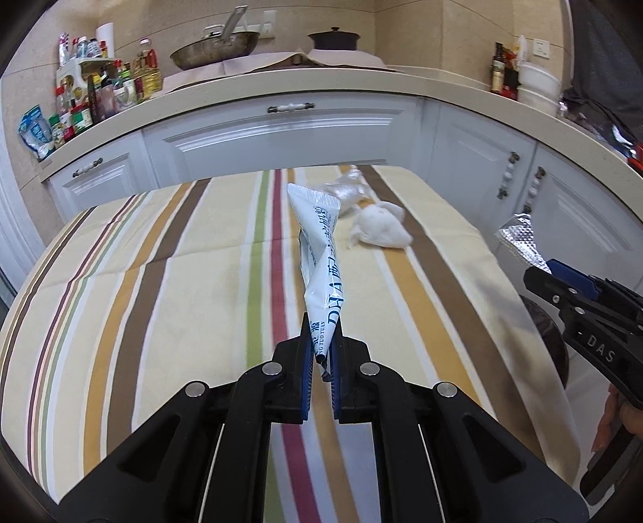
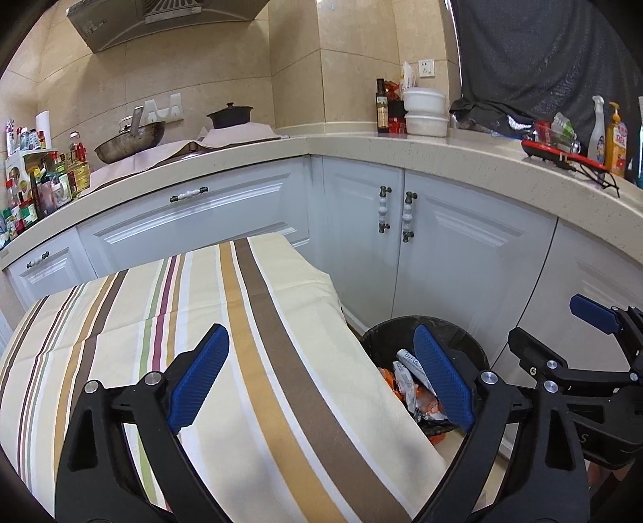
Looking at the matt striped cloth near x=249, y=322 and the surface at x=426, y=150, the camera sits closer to the matt striped cloth near x=249, y=322.
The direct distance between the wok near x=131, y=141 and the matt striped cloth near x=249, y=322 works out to 31 in.
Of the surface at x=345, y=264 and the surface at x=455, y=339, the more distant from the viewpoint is the surface at x=345, y=264.
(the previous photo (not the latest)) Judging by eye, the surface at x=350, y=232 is 10 in from the camera.
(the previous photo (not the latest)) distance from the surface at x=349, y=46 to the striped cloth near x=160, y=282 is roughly 36 in
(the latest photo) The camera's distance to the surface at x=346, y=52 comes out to 29 in.
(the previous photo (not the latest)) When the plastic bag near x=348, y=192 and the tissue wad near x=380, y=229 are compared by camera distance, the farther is the plastic bag.
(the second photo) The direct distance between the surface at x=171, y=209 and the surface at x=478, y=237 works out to 30 in.
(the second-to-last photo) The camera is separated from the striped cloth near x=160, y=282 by 8 in.
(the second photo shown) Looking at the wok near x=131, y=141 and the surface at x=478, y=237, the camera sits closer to the surface at x=478, y=237.
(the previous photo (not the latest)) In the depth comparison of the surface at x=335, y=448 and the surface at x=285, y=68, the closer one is the surface at x=335, y=448.
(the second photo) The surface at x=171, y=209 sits 24 in from the camera.
